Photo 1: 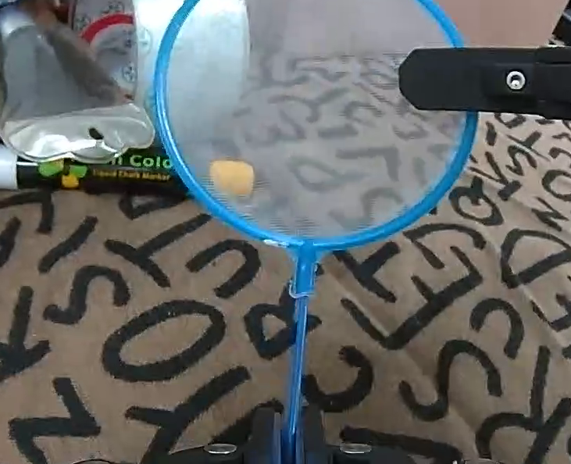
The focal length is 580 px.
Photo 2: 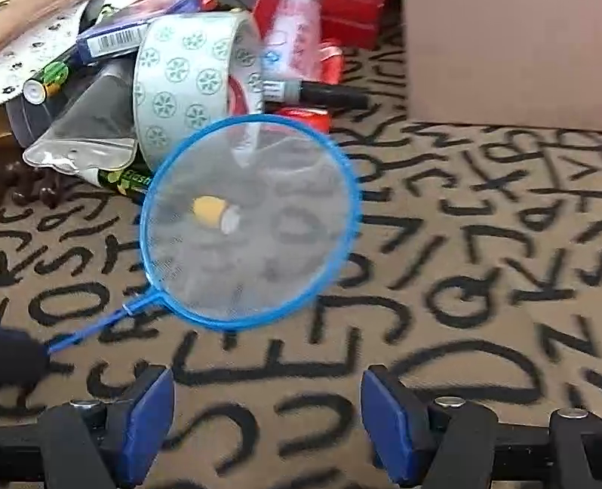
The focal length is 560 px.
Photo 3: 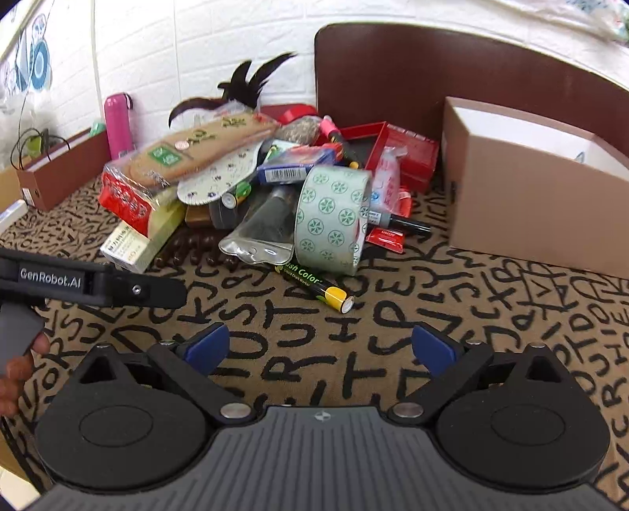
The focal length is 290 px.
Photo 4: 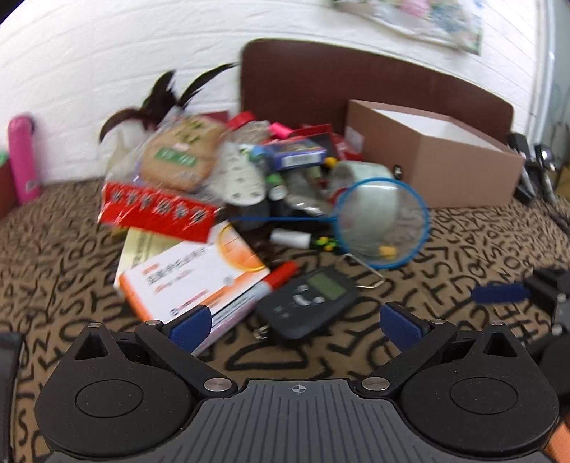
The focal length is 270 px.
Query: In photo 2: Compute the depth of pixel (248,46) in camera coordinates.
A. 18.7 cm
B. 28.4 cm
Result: B
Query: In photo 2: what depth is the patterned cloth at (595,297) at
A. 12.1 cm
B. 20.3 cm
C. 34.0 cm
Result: B
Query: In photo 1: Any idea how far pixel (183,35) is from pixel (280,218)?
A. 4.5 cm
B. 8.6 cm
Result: A
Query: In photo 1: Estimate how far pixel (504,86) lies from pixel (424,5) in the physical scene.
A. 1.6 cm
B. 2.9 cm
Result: B
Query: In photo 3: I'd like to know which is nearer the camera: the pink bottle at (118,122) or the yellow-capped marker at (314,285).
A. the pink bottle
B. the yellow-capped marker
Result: B
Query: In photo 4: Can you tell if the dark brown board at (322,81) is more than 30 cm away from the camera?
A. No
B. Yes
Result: B
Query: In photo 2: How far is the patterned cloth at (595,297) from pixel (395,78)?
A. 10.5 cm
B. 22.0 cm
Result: B
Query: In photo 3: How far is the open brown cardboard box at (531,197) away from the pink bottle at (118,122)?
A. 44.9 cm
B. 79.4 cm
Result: B
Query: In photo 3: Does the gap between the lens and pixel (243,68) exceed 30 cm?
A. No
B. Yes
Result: B
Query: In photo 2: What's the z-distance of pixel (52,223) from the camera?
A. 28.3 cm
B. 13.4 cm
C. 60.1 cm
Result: A
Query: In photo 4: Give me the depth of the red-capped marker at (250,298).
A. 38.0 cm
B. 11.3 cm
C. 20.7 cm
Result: C
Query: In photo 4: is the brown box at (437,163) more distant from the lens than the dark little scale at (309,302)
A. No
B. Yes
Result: B
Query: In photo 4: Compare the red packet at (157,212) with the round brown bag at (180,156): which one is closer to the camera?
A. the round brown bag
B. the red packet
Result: B
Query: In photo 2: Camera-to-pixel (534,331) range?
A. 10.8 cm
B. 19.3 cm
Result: B
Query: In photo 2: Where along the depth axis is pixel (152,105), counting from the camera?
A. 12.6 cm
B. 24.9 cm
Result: B
